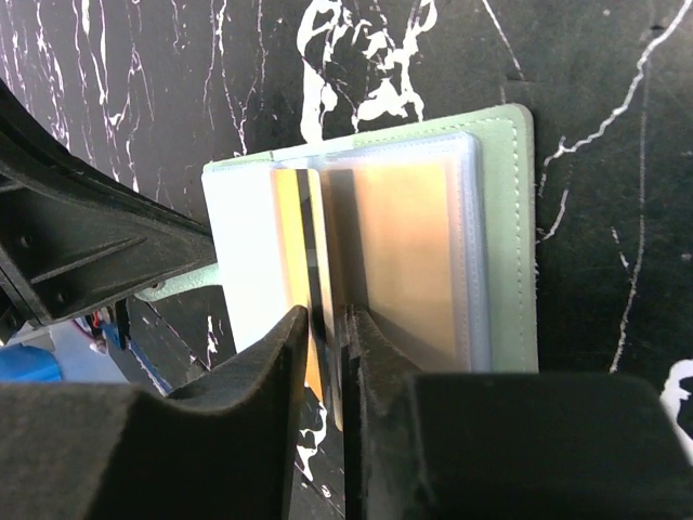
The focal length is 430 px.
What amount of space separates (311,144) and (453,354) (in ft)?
0.293

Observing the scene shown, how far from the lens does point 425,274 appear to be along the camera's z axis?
0.133 metres

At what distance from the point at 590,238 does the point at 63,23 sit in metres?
0.366

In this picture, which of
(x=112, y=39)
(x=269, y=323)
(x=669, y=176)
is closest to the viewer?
(x=669, y=176)

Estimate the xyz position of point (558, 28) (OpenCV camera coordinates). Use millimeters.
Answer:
(47, -53, 94)

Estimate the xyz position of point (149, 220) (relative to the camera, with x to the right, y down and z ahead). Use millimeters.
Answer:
(-88, -19, 189)

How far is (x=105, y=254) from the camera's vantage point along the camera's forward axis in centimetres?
18.8

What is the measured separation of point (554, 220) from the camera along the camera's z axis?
10.5 centimetres

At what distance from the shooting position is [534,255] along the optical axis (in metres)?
0.111

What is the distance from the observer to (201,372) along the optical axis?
0.289 meters

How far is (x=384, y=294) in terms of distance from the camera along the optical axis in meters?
0.146

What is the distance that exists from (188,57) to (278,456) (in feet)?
0.632

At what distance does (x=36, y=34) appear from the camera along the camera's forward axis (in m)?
0.345

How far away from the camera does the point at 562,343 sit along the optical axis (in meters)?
0.112

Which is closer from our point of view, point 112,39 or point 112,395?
point 112,395

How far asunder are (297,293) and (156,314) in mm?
201

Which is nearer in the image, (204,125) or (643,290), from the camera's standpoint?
(643,290)

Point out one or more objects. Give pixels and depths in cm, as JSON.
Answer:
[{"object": "sage-green card holder", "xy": [504, 217], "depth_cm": 11.3}, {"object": "gold credit card", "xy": [292, 238], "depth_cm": 16.4}]
